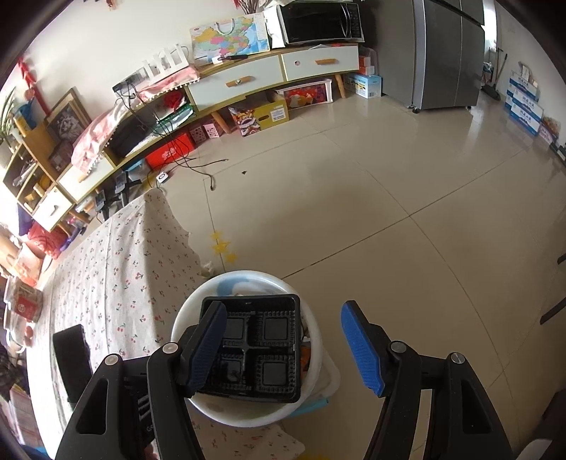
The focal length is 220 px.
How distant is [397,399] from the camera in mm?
47

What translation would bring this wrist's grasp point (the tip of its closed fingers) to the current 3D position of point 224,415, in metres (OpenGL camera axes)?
(-0.067, -0.146, -0.051)

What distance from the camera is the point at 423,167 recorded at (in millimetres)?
699

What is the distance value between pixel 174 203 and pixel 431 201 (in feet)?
3.295

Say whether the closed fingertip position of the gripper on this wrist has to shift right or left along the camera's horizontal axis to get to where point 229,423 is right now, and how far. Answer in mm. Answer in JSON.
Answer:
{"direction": "left", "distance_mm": 60}

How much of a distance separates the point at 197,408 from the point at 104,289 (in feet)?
0.857

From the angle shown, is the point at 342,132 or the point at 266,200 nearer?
the point at 266,200

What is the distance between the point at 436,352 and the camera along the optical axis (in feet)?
1.309

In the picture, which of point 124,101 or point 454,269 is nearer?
point 454,269

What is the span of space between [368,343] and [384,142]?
3.217ft

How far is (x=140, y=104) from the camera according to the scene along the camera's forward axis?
68.3 cm

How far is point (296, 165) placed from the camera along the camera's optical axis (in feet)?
2.653

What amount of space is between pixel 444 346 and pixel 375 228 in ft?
1.291

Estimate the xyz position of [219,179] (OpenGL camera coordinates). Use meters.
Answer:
(-0.273, 0.293, -0.857)

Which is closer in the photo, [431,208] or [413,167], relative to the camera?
[431,208]

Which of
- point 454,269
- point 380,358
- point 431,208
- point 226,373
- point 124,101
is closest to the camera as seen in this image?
point 380,358

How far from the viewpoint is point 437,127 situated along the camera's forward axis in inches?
32.84

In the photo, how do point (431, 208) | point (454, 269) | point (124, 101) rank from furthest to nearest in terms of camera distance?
point (124, 101)
point (431, 208)
point (454, 269)

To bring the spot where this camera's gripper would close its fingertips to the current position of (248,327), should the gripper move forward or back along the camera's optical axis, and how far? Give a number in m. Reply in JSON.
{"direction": "forward", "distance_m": 0.091}

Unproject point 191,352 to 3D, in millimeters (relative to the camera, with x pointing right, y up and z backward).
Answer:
(-35, -39, -71)

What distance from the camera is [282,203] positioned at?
718 mm

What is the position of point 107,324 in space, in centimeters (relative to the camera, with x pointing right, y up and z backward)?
(-27.9, -11.9, -24.5)

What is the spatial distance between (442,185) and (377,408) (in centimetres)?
76.3

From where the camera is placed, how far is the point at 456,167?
26.52 inches

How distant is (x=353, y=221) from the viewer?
631 mm

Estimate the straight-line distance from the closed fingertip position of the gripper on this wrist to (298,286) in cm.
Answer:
44.1

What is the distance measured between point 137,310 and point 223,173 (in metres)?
0.741
